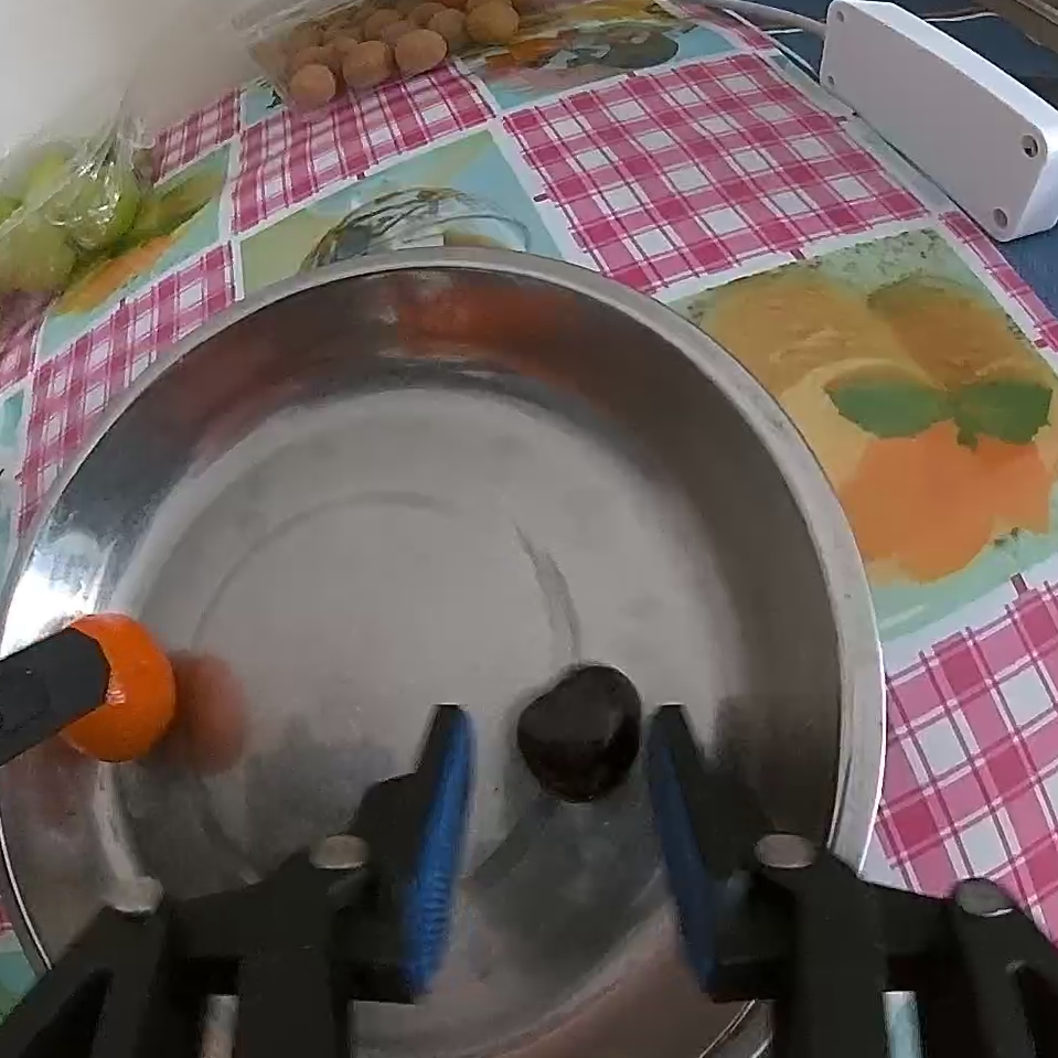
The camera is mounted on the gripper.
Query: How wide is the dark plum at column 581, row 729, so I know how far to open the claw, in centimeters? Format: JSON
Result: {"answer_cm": 2.7}
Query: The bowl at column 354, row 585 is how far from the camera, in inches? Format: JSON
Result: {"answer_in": 6.9}
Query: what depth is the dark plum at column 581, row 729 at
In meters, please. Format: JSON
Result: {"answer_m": 0.126}
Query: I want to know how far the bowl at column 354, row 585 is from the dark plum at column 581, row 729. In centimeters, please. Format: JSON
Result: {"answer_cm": 8.0}
